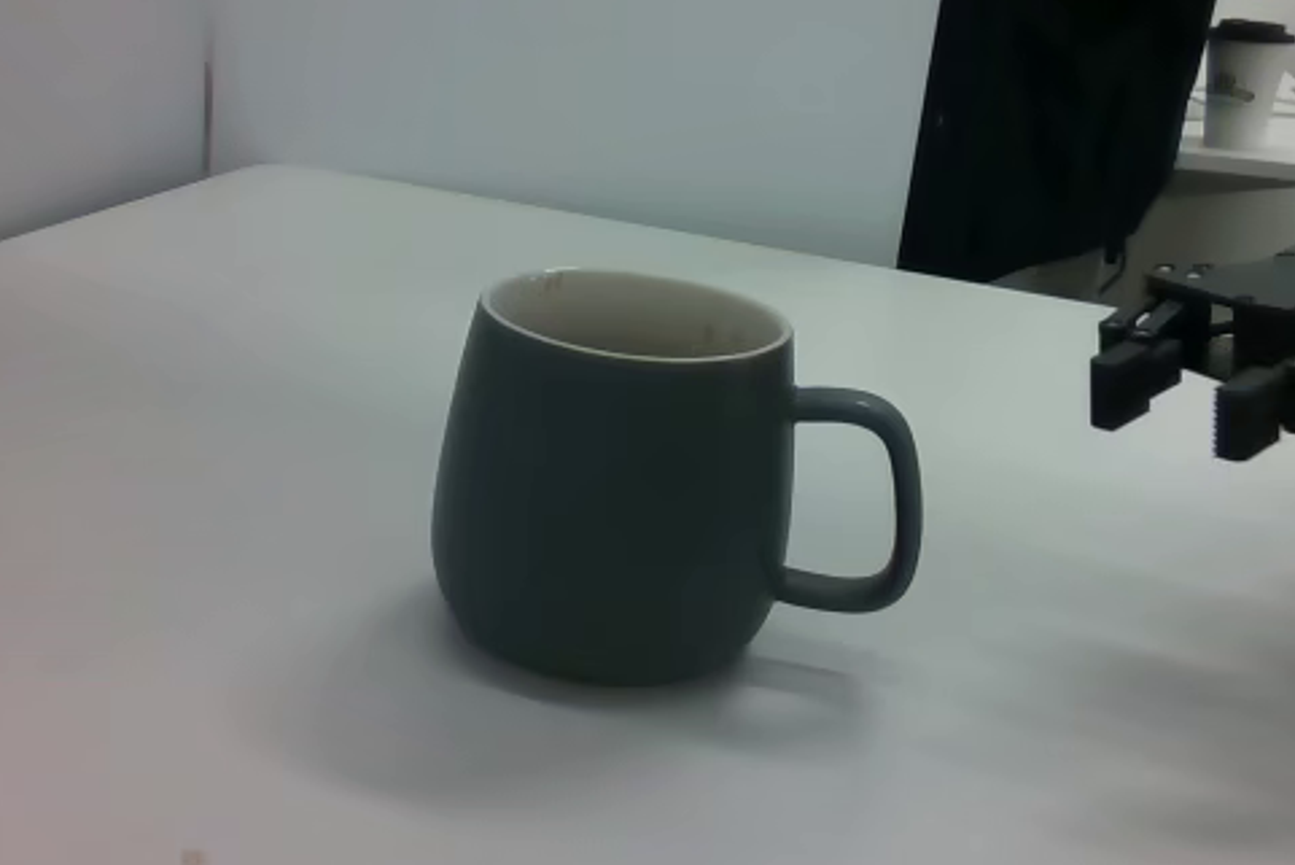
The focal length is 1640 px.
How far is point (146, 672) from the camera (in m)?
0.397
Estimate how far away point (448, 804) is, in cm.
35.7
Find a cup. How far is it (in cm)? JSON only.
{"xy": [615, 475], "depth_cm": 39.2}
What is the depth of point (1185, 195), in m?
1.763
